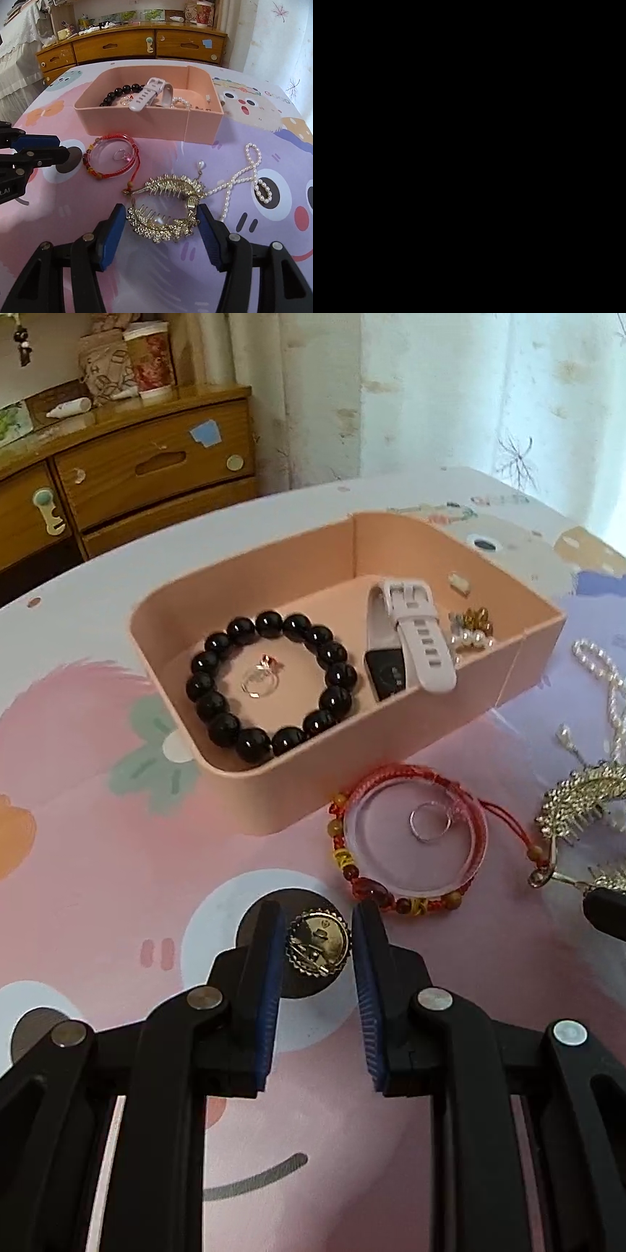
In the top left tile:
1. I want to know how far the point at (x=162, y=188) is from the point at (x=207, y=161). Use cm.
Roughly 6.3 cm.
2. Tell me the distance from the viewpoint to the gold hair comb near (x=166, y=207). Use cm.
Roughly 13.9 cm.
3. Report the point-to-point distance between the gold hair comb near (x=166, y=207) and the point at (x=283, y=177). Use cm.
Roughly 15.8 cm.
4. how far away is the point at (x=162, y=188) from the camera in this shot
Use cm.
Roughly 14.5 cm.
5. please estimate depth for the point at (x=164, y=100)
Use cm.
Roughly 21.1 cm.
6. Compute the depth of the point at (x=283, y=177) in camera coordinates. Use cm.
Roughly 15.1 cm.
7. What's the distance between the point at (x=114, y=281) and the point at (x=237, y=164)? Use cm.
Roughly 17.8 cm.
